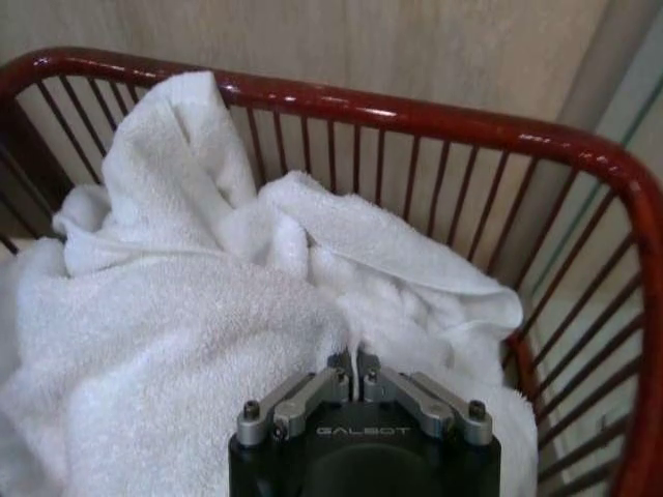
Tell me the distance between the hamper at (x=436, y=116) and point (x=547, y=129). I need it in inches. Number only.
Answer:
2.4
How far away does the hamper at (x=436, y=116) sit from the point where this was shot? I need it in inches. Number only.
Answer:
8.1
Is point (x=264, y=85) located more distant from the camera compared to point (x=309, y=402)? Answer yes or no.
Answer:
yes
Please report the distance between the lens and point (x=353, y=35). I need it in inches. Number only.
Answer:
10.1
which one is more distant point (x=547, y=129) or point (x=293, y=94)
Answer:
point (x=293, y=94)
i need the depth for point (x=400, y=121)
I need it in inches. Number only.
Answer:
8.1
